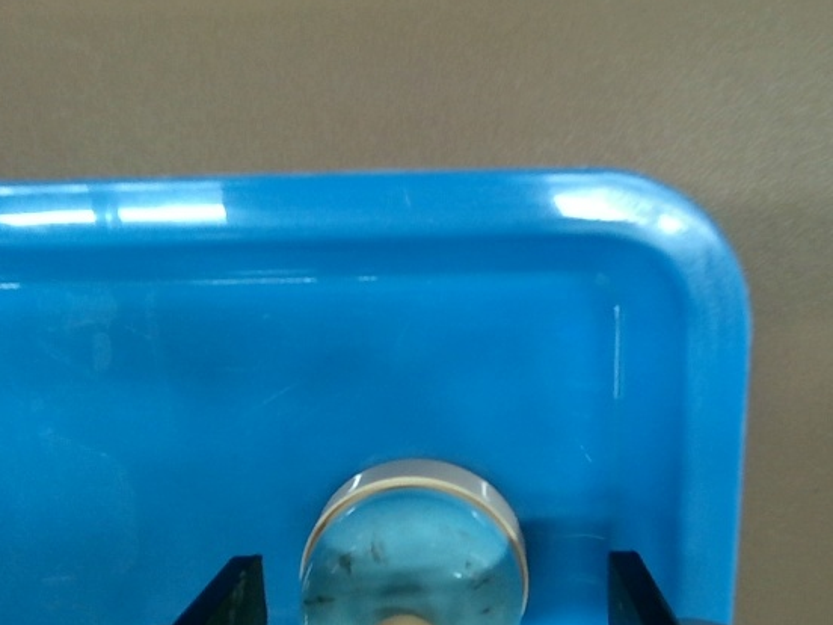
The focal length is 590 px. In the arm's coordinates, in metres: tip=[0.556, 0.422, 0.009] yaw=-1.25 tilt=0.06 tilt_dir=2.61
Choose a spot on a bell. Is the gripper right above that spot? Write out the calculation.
Bell: pixel (417, 584)
Where the gripper would land: (435, 563)
Offset right in the image ≈ -0.001 m
Offset up in the image ≈ 0.010 m (measured parallel to the ground, though from here the point appears below the landing spot)
Image right, in the arm's axes = (cos(yaw), sin(yaw)) = (cos(-1.25), sin(-1.25)) = (0.315, -0.949)
Image up, in the arm's axes = (-sin(yaw), cos(yaw)) = (0.949, 0.315)
Move = offset right · image right + offset up · image up = -0.001 · (0.315, -0.949) + 0.010 · (0.949, 0.315) = (0.009, 0.004) m
Target = tip + move = (0.556, 0.422) + (0.009, 0.004) = (0.565, 0.426) m
Distance to move = √(0.009² + 0.004²) = 0.010 m
Lined up (within 0.02 m)? 0.010 < 0.02, so yes
